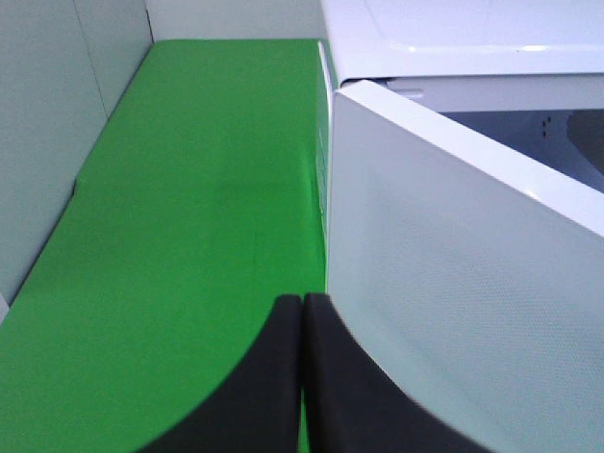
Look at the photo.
camera range to the spot at pixel <354, 325>: 466mm.
camera-to-spot at pixel <513, 393> distance: 310mm.
distance from camera to the spot at pixel <213, 42>: 1100mm.
straight-line distance the spot at pixel <331, 403> to the spot at pixel <513, 393>: 282mm.
the spot at pixel <109, 230> depth: 612mm.
